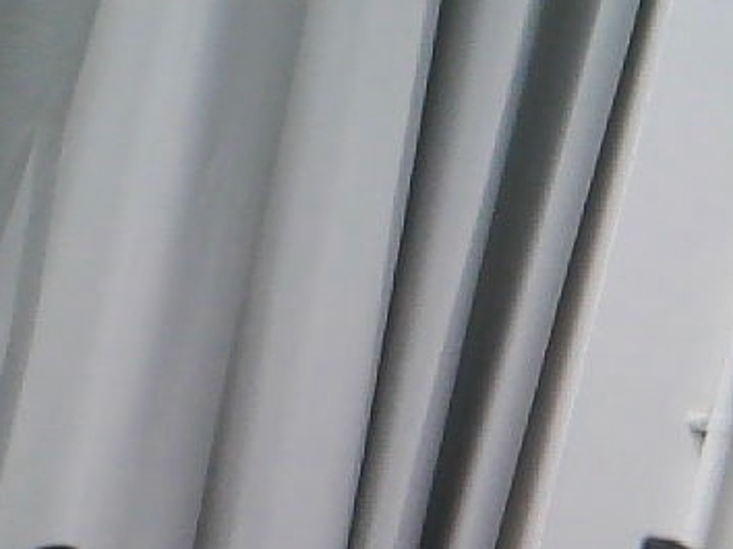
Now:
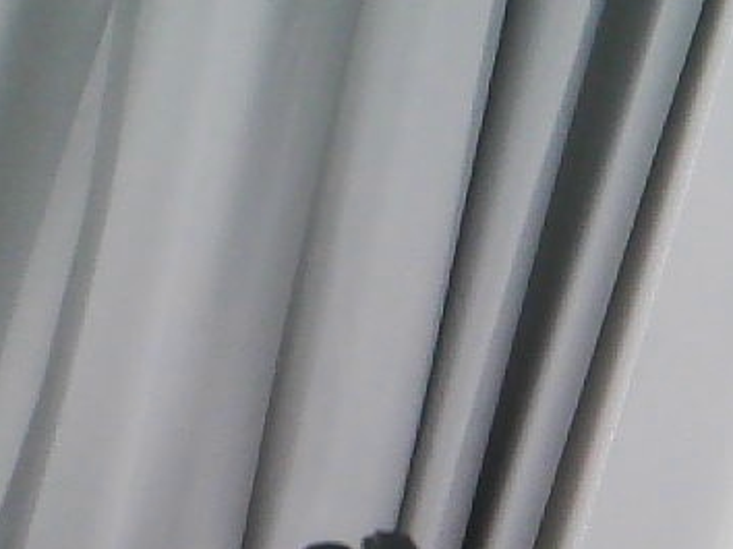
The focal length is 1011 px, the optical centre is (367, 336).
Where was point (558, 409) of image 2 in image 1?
[484, 520]
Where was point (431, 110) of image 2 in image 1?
[351, 234]
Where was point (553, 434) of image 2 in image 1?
[480, 545]
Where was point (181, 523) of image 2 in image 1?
out of view
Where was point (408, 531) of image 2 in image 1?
out of view
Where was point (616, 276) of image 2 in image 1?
[535, 388]
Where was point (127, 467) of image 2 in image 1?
out of view
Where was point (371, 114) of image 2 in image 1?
[294, 237]
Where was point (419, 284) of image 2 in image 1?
[343, 403]
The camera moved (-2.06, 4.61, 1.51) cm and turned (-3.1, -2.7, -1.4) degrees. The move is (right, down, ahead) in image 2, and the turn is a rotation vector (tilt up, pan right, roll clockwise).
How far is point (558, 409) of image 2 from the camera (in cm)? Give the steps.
Match in image 1: (484, 520)
Lens distortion: small
Without the rotation = (484, 520) rotated by (3.1, 2.7, 1.4) degrees = (528, 468)
Disparity in y = 468 − 409 = 59 px
Pixels from centre = 468 − 336 = 132 px
Depth = (focal length × move down − pixels from centre × move ahead) / disparity = (1011 × 4.61 − 132 × 1.51) / 59 = (4660.71 − 199.32) / 59 = 4461.39 / 59 = 75.6 cm
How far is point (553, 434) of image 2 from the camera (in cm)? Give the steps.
Match in image 1: (480, 545)
Lens distortion: small
Without the rotation = (480, 545) rotated by (3.1, 2.7, 1.4) degrees = (523, 493)
Disparity in y = 493 − 434 = 59 px
Pixels from centre = 493 − 336 = 157 px
Depth = (focal length × move down − pixels from centre × move ahead) / disparity = (1011 × 4.61 − 157 × 1.51) / 59 = (4660.71 − 237.07) / 59 = 4423.64 / 59 = 75.0 cm
